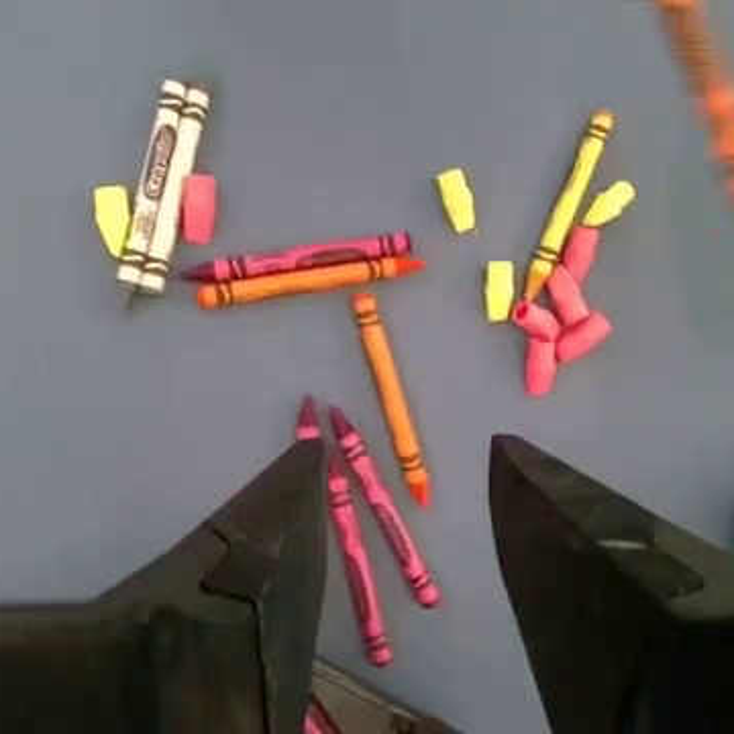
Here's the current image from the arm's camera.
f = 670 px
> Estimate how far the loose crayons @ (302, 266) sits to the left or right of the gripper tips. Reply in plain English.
The left/right gap between the gripper fingers and the loose crayons @ (302, 266) measures 26 millimeters left.
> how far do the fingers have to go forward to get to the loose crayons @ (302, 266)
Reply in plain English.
Projected onto the approach axis, the distance from the fingertips to the loose crayons @ (302, 266) comes to 162 millimeters.
